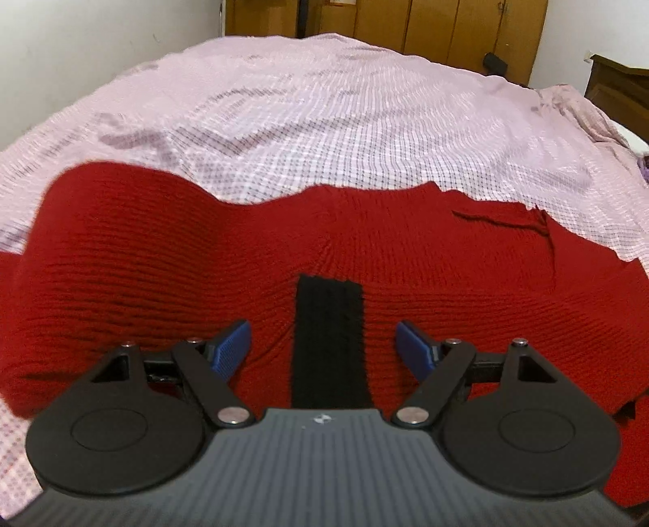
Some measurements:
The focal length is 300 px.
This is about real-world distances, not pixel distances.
| dist point (519,345) to point (93,222) | 7.2 inches. |
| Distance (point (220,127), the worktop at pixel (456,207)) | Not found. |
